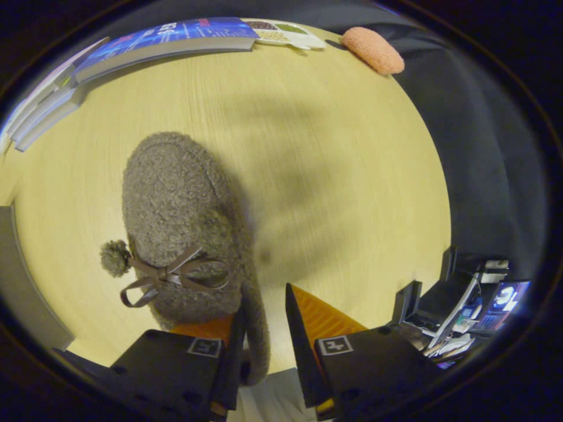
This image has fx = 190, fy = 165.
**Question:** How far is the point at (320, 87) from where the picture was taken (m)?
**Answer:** 0.202 m.

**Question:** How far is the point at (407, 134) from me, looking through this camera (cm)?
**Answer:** 24.9 cm.

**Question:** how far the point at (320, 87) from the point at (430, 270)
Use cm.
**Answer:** 38.4 cm.

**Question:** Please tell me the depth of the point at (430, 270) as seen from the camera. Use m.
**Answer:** 0.257 m.

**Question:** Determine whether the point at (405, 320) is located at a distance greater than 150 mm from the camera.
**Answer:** Yes.

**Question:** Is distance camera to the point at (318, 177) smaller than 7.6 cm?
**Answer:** No.

